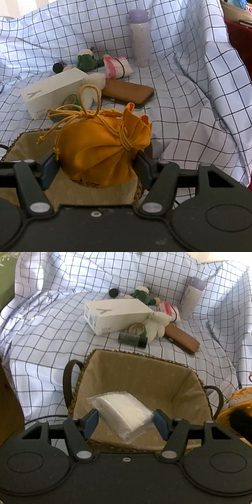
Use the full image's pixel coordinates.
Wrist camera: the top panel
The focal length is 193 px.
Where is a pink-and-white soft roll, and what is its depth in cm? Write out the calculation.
Position in the image: (115, 66)
Opposite edges: (104, 66), (130, 66)
Size in the image = 130 - 104 = 26 px
True size ≈ 7.4 cm
Depth = focal length × true size / size in the image = 193 × 7.4 / 26 = 54.9 cm
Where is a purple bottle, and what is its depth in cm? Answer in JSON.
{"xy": [139, 37], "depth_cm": 54.9}
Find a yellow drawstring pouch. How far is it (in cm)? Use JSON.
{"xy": [103, 141], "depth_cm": 11.7}
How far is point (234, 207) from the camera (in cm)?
4.7
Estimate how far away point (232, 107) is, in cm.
30.6
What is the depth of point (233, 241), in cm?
3.3
